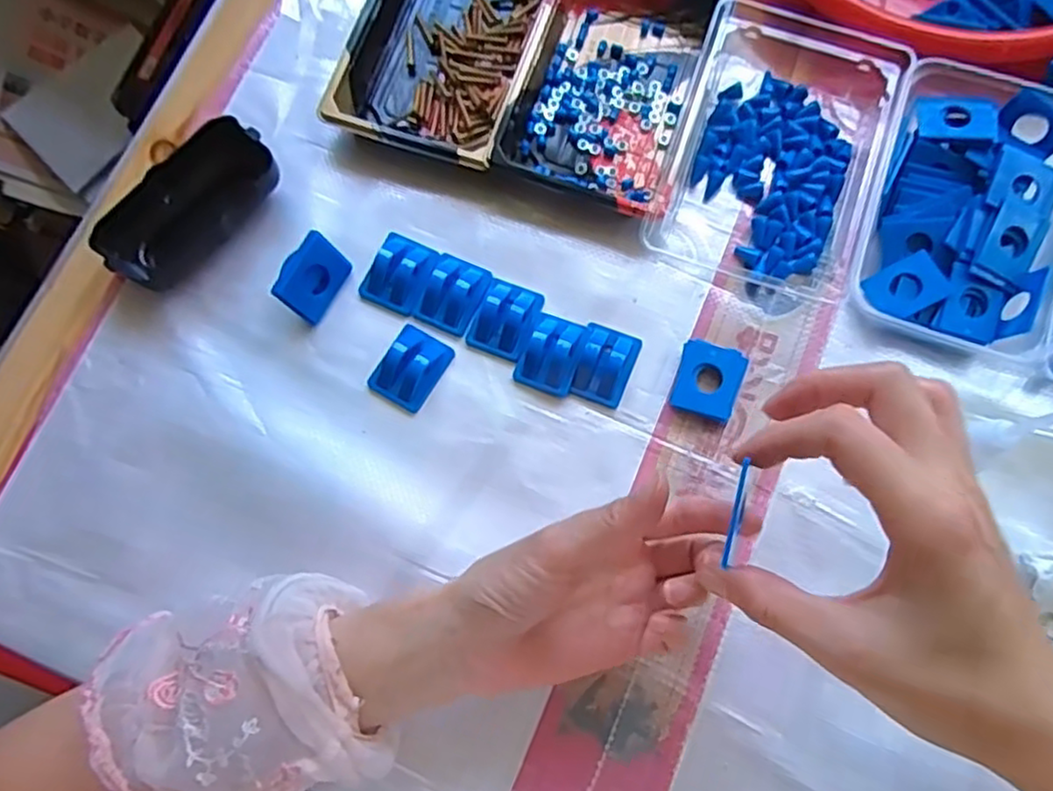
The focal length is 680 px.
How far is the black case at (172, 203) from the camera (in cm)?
39.5
